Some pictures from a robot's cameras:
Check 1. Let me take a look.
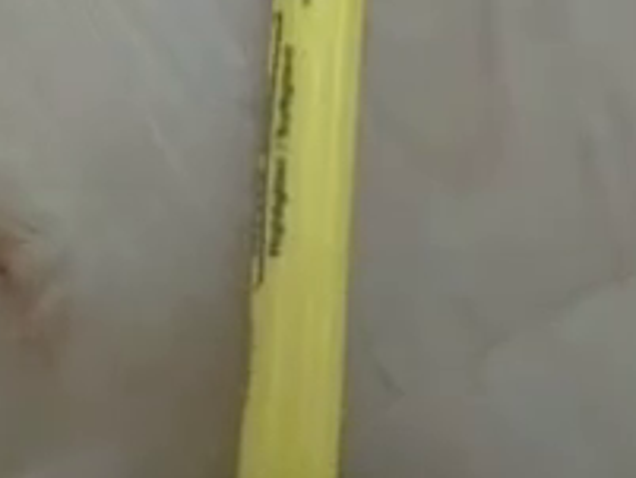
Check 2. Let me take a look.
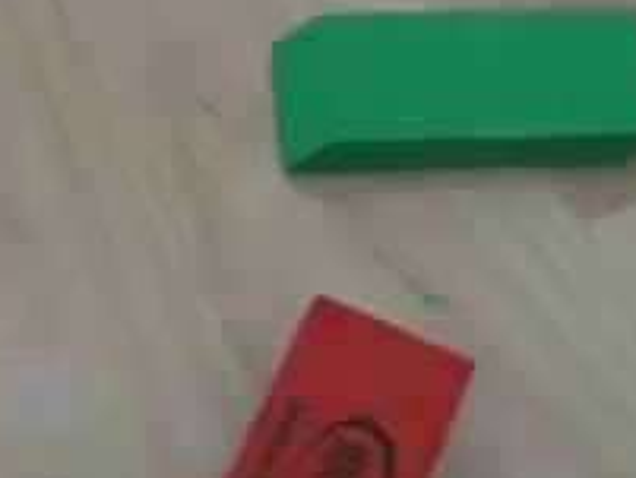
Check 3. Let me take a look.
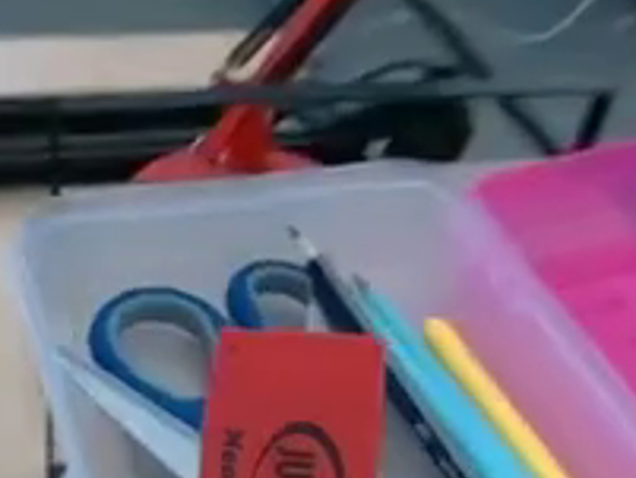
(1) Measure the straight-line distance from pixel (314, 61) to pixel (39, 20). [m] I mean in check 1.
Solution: 0.029
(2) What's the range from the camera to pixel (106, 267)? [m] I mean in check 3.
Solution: 0.262
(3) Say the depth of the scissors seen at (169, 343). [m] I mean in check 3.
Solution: 0.271
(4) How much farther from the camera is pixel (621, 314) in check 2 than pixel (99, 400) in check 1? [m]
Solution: 0.025
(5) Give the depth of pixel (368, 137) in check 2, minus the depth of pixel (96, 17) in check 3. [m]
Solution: -2.394
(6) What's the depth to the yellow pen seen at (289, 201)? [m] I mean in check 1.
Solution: 0.104
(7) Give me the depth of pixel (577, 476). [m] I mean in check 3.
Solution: 0.251
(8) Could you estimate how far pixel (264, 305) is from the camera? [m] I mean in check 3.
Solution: 0.279
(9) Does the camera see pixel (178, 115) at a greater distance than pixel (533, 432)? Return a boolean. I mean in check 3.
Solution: True
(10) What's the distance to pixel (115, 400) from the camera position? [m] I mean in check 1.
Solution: 0.105
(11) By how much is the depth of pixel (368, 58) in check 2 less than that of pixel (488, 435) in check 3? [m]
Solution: 0.118
